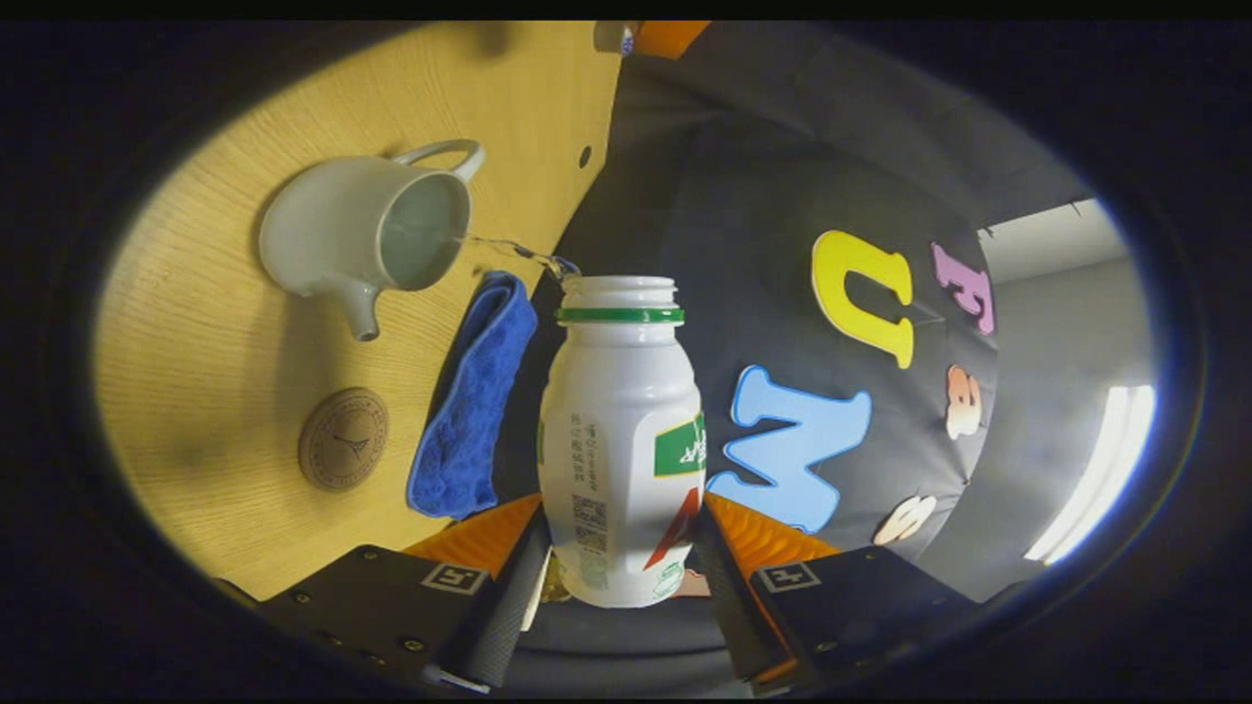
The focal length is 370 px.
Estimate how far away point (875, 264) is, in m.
0.532
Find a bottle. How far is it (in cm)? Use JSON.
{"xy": [620, 408], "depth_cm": 9.7}
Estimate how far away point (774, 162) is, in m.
0.534
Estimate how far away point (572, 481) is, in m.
0.109
